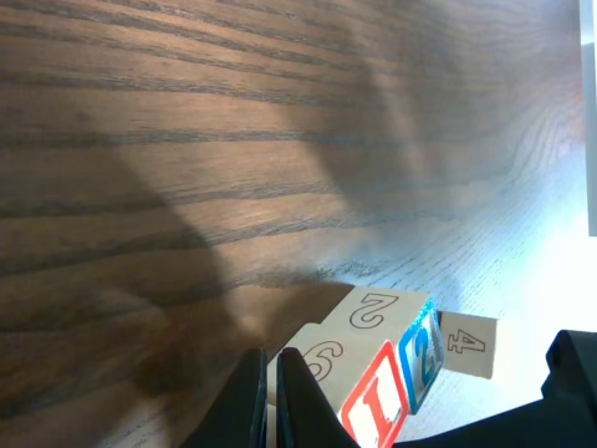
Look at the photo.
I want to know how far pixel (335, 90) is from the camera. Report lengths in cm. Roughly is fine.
The camera is 15 centimetres from pixel (335, 90).

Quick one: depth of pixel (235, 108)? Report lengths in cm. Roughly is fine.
It's about 11 centimetres away.

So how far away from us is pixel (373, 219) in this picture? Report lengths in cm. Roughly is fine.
It's 17 centimetres away.

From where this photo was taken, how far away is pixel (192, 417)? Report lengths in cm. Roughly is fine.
It's roughly 10 centimetres from the lens.

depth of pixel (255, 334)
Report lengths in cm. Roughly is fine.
I'd estimate 12 centimetres.

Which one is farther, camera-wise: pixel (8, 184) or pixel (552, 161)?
Pixel (552, 161) is more distant.

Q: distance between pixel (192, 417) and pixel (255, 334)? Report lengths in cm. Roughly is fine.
Just about 3 centimetres.

